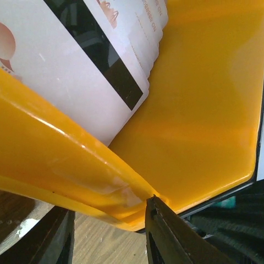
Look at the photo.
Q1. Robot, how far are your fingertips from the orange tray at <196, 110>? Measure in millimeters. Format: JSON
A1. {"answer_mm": 70}

